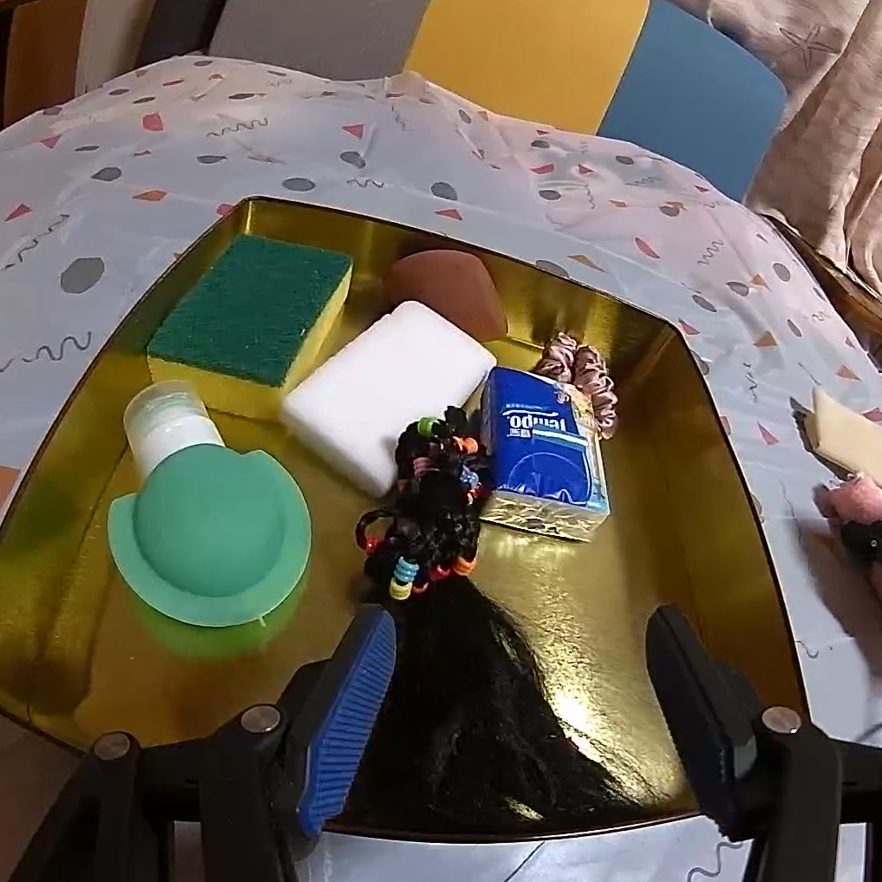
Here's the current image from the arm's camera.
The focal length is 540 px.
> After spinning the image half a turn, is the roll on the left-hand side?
Yes.
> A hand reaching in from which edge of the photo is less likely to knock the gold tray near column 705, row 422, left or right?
Left.
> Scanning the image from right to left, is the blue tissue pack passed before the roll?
No.
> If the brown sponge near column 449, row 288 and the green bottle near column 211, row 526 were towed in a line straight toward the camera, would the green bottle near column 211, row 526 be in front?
Yes.
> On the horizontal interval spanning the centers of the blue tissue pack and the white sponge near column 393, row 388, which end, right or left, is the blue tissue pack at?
Right.
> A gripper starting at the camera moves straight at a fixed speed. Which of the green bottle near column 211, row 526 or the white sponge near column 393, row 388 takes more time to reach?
The white sponge.
